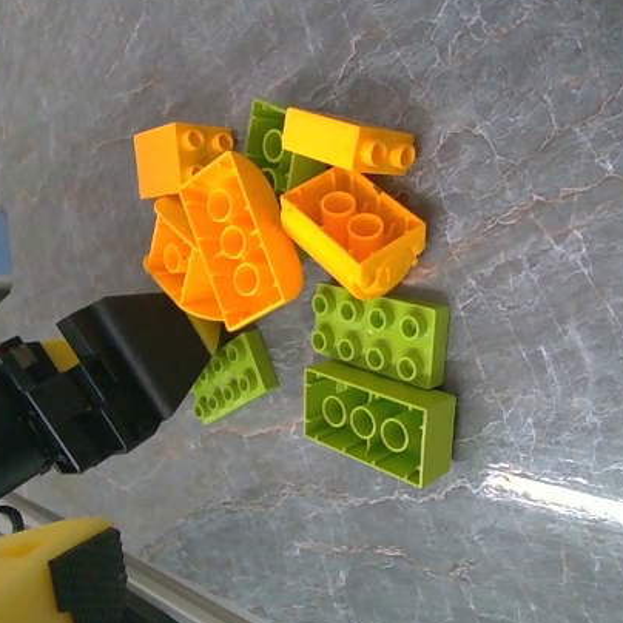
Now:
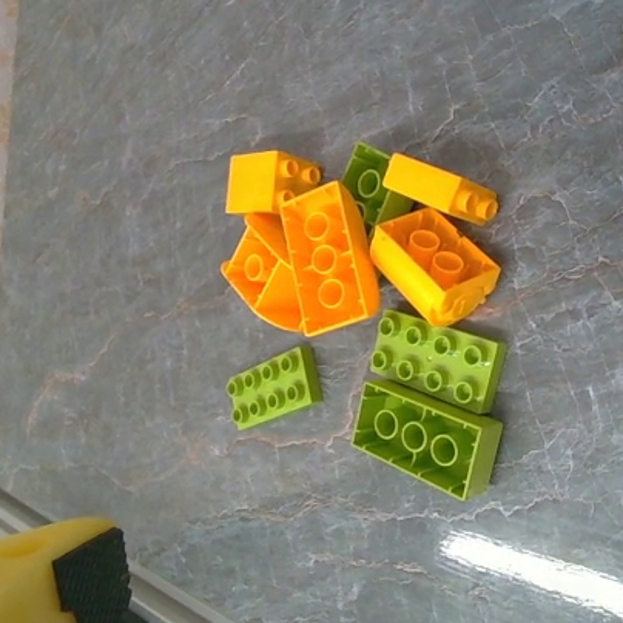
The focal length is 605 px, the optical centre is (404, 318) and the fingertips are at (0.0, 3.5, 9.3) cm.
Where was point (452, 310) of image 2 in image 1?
[377, 281]
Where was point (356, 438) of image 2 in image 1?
[308, 428]
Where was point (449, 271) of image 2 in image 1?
[367, 237]
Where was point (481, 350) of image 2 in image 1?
[419, 320]
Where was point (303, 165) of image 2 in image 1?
[209, 133]
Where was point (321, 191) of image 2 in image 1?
[216, 166]
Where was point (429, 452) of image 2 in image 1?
[380, 438]
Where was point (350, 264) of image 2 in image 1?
[259, 244]
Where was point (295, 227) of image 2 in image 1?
[198, 210]
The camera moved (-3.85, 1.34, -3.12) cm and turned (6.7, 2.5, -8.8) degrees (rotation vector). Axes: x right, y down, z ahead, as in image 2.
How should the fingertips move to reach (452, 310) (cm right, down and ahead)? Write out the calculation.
In image 1: (377, 281)
Lens distortion: small
With the camera's turn undone = (377, 281) rotated by (-6.7, -2.5, 8.8) degrees = (351, 346)
Disparity in x = 351 - 452 = -101 px
Pixels from centre = 351 - 404 = -53 px
Depth = (focal length × move right - pixels from centre × move ahead) / disparity = (605 × (-3.85) - (-53) × (-3.12)) / (-101) = (-2329.25 - 165.36) / (-101) = -2494.61 / (-101) = 24.7 cm
Right of the camera = (x - centre x) × depth / focal length = (452 - 404) × 24.7 / 605 = 2.0 cm
Down from the camera = (y - centre y) × depth / focal length = (310 - 318) × 24.7 / 605 = -0.3 cm
From the fingertips = (right, down, depth) - fingertips = (2.0, -0.3, 24.7) - (0.0, 3.5, 9.3) = (2.0, -3.8, 15.4) cm
Would the fingertips close on that exact spot? no
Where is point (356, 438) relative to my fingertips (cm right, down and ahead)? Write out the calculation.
In image 1: (308, 428)
Lens distortion: small
With the camera's turn undone = (308, 428) rotated by (-6.7, -2.5, 8.8) degrees = (256, 485)
Disparity in x = 256 - 356 = -100 px
Pixels from centre = 256 - 404 = -148 px
Depth = (focal length × move right - pixels from centre × move ahead) / disparity = (605 × (-3.85) - (-148) × (-3.12)) / (-100) = (-2329.25 - 461.76) / (-100) = -2791.01 / (-100) = 27.9 cm
Right of the camera = (x - centre x) × depth / focal length = (356 - 404) × 27.9 / 605 = -2.2 cm
Down from the camera = (y - centre y) × depth / focal length = (438 - 318) × 27.9 / 605 = 5.5 cm
From the fingertips = (right, down, depth) - fingertips = (-2.2, 5.5, 27.9) - (0.0, 3.5, 9.3) = (-2.2, 2.0, 18.6) cm
Would the fingertips close on that exact spot? no
